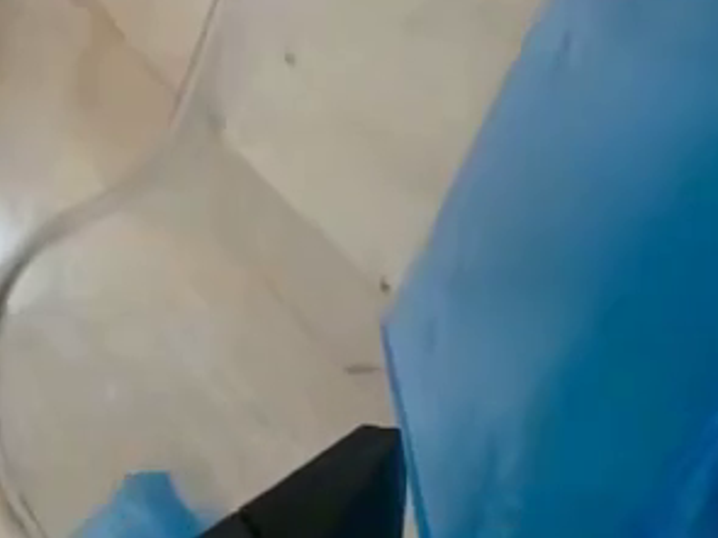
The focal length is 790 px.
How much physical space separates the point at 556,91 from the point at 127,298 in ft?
0.628

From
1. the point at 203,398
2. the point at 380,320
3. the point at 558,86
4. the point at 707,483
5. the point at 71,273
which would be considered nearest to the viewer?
the point at 707,483

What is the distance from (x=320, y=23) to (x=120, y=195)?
0.112 metres

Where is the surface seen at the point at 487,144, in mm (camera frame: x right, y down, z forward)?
(34, -32, 203)

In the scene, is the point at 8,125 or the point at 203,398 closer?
the point at 203,398

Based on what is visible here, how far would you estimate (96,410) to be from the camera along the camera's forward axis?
31.9cm

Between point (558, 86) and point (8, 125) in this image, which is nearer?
point (558, 86)

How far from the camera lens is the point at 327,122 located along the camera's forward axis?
247 millimetres

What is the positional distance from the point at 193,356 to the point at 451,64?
0.136 meters

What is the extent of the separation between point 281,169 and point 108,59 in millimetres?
108

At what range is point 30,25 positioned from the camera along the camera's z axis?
0.366m

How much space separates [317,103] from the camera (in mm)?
251

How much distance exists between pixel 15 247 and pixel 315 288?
178 millimetres

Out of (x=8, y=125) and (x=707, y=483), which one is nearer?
(x=707, y=483)

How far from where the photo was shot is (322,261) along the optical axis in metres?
0.246

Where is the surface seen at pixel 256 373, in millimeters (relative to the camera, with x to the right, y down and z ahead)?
(-32, 34, 262)

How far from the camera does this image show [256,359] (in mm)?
263

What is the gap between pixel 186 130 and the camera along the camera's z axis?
29.3 centimetres

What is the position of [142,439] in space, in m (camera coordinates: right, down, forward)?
(-0.078, 0.063, 0.300)

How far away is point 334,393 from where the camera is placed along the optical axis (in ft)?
0.786

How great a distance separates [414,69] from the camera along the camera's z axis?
22.6cm

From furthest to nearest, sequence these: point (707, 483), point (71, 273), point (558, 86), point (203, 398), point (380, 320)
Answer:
point (71, 273)
point (203, 398)
point (380, 320)
point (558, 86)
point (707, 483)

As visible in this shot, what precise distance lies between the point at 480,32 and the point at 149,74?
0.145 metres
